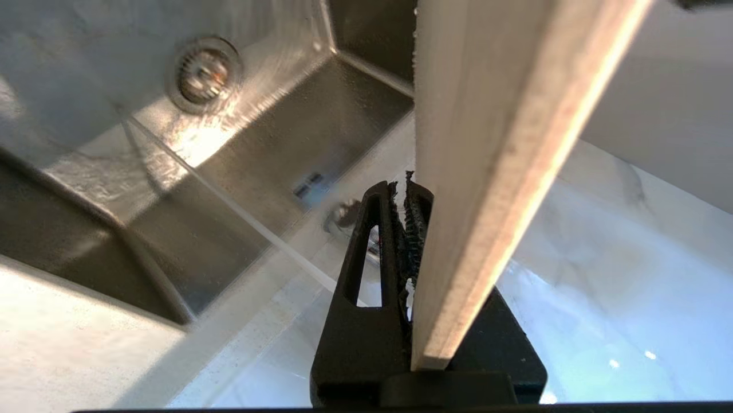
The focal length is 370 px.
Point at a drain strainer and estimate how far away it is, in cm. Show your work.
Location: (204, 73)
Edges: (176, 104), (230, 44)
Apparent size = √((230 - 176)² + (104 - 44)²) = 81 px
Real size ≈ 11.6 cm
Distance from the camera = focal length × real size / apparent size = 370 × 11.6 / 81 = 53.0 cm
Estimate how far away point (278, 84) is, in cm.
62.8
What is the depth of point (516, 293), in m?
0.56
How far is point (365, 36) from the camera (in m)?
0.62
